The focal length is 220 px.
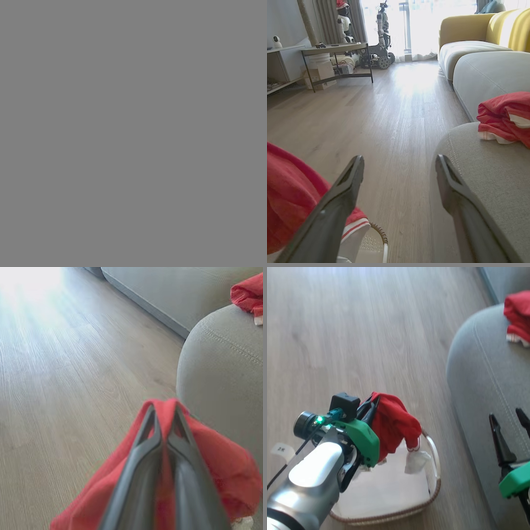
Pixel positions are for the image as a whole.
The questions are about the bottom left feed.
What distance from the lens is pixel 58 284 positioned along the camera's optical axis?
5.510 ft

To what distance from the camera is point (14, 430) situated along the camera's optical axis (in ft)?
2.49

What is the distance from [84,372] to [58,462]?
38.2 cm

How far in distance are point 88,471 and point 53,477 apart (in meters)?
0.09

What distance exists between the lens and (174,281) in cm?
83.4

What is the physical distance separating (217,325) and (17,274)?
6.742 feet

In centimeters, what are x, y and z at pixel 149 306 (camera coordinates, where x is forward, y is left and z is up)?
(112.6, -8.8, 47.8)

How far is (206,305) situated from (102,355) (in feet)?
1.59

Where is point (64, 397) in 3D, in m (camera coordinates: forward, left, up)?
(0.835, 0.233, 0.005)

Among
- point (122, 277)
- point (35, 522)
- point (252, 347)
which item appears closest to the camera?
point (252, 347)

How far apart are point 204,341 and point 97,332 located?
0.78 metres

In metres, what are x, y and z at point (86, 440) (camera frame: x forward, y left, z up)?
(0.700, 0.131, -0.121)

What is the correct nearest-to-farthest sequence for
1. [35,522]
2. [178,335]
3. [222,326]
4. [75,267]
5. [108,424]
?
1. [222,326]
2. [35,522]
3. [108,424]
4. [178,335]
5. [75,267]

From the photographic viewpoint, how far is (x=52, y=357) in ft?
3.34

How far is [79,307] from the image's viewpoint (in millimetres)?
1358

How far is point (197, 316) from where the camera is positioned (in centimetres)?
78.8

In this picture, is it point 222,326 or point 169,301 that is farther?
point 169,301

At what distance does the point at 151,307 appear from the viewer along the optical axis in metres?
1.11

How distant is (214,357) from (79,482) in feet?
1.50

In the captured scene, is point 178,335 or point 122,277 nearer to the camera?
point 178,335

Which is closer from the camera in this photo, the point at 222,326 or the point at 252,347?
the point at 252,347

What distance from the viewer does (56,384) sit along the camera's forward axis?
0.89 meters

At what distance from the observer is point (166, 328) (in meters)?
1.11
